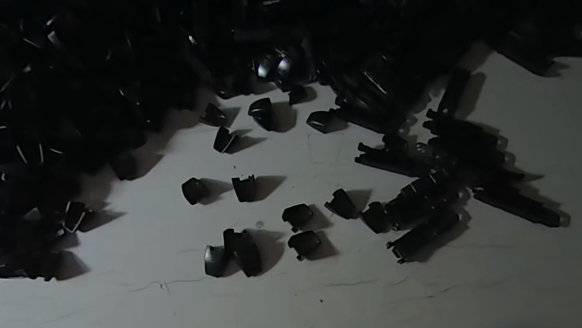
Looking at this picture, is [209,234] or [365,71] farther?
[365,71]

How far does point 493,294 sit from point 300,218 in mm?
157

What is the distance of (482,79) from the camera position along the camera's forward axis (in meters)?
0.36

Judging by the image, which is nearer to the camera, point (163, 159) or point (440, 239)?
point (440, 239)

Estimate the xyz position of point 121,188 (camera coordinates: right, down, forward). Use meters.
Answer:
(-0.151, 0.022, 0.313)

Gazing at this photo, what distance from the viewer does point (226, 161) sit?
320 mm

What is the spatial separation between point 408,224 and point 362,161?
0.216 ft

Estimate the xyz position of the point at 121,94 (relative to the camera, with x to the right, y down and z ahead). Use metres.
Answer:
(-0.156, -0.064, 0.320)

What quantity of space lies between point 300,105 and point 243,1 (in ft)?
0.42

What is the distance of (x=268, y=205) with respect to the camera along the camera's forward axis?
301 millimetres

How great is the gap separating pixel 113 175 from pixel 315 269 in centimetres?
19.8

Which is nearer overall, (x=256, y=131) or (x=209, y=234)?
(x=209, y=234)

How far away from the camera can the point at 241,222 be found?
0.957ft

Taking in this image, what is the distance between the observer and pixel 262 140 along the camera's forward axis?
1.086 ft

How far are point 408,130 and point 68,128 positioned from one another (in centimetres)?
30.6

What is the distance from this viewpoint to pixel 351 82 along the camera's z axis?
1.140ft

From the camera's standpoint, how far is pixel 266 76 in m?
0.36

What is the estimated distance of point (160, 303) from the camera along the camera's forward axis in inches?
10.50

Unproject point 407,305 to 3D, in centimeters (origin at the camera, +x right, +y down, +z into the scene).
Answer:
(8.7, 10.6, 26.2)

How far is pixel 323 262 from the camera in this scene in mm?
278

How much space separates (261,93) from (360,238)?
176 millimetres
